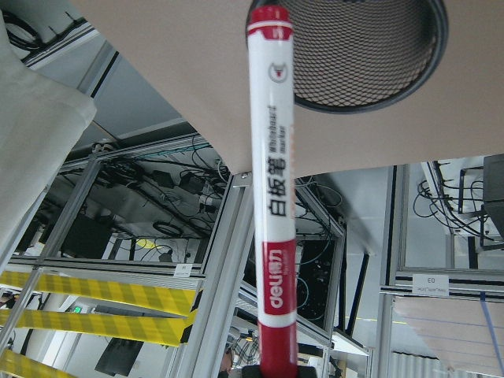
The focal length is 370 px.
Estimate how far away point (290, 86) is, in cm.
11.3
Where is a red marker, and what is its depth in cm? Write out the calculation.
Location: (270, 27)
Opposite edges: (254, 192), (293, 191)
Size in the image = √((293 − 254)² + (192 − 191)²) = 39 px
True size ≈ 1.2 cm
Depth = focal length × true size ÷ size in the image = 370 × 1.2 ÷ 39 = 11.4 cm
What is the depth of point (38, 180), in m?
0.801
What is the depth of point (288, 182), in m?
0.117
